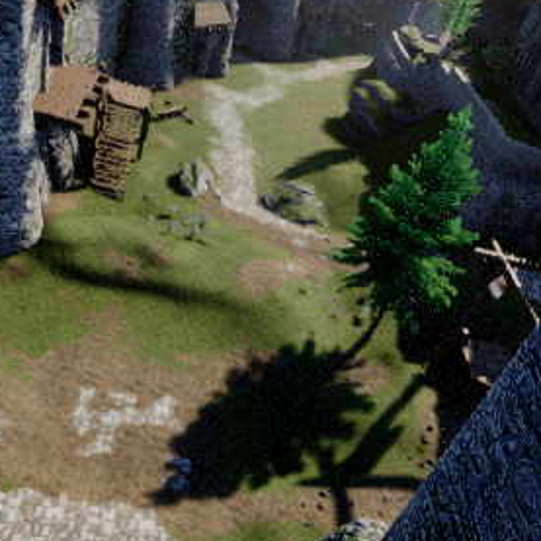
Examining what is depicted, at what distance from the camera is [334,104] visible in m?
60.8

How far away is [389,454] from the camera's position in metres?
23.9

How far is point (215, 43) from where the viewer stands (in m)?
55.8

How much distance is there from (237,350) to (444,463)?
16364 millimetres

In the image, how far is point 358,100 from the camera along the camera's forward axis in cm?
5555

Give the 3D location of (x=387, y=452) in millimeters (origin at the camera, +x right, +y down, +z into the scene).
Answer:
(4689, 7303, 23951)

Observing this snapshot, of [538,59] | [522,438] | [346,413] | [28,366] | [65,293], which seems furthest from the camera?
[538,59]

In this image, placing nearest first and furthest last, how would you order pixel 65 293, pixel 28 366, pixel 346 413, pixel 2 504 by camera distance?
1. pixel 2 504
2. pixel 28 366
3. pixel 346 413
4. pixel 65 293

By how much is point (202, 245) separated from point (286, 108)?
86.5 ft

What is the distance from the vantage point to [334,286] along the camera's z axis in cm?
3380

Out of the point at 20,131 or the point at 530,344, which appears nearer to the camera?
the point at 530,344

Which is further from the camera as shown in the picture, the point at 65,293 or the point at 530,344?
the point at 65,293

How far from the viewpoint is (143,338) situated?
26.9m

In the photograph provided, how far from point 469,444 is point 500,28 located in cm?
5645

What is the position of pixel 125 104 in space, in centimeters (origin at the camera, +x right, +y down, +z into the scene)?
(-819, -904, 3806)

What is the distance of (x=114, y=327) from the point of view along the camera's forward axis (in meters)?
27.0

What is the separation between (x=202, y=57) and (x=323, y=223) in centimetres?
2220

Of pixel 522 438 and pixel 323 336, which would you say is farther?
pixel 323 336

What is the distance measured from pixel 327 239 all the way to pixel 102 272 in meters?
14.8

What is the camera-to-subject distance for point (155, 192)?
120ft

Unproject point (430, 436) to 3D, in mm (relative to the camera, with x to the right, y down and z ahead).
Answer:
(6763, 7058, 25366)

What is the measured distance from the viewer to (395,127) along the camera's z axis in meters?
53.5

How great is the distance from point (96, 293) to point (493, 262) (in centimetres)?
1704
